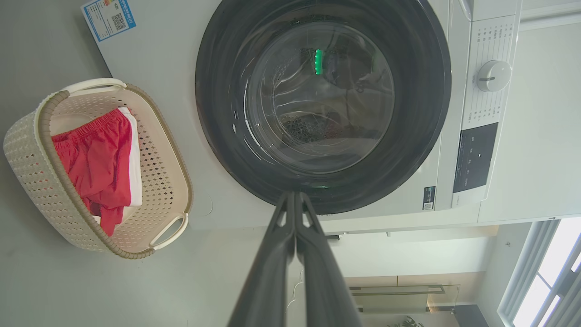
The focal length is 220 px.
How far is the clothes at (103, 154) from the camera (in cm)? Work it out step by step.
True size ≈ 16.4 cm
Endpoints: (89, 121), (127, 207)
Apparent size = √((127 − 89)² + (207 − 121)²) = 94 px
Distance = focal length × true size ÷ apparent size = 220 × 16.4 ÷ 94 = 38.4 cm
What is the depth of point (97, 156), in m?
0.364
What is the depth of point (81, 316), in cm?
37.3
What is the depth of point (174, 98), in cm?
47.0
